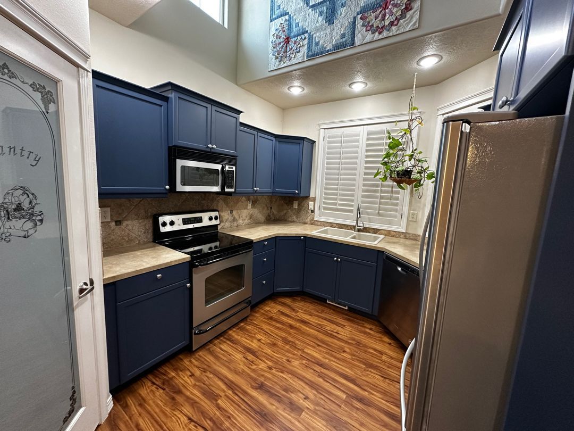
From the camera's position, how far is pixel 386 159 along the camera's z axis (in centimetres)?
264

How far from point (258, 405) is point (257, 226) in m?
2.09

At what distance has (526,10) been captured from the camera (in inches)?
32.8

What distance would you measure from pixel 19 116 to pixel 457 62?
2.96 meters

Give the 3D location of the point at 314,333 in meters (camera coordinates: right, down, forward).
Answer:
(0.28, 1.20, 2.31)

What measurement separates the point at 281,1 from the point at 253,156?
5.36ft

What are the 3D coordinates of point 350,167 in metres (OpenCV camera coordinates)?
(0.87, -0.66, 3.11)

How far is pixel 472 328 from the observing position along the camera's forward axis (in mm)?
701

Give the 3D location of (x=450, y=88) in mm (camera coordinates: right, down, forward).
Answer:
(1659, -1292, 2312)

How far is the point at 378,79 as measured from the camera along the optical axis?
2438 millimetres

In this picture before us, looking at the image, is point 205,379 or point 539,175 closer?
point 539,175

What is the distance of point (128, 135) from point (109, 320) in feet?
4.14

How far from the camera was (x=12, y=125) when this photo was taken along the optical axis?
0.83 metres

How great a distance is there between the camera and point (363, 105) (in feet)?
9.73

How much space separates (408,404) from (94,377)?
1.62 m

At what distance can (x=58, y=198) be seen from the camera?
3.39 feet

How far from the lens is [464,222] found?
0.70m

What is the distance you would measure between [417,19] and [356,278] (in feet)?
7.73

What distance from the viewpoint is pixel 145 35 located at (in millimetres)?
2014

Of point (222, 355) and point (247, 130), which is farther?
point (247, 130)

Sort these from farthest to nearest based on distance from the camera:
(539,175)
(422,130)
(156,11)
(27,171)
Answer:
(422,130) > (156,11) > (27,171) > (539,175)

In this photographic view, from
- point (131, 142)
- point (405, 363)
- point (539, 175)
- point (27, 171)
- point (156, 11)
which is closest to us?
point (539, 175)

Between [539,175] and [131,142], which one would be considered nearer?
[539,175]
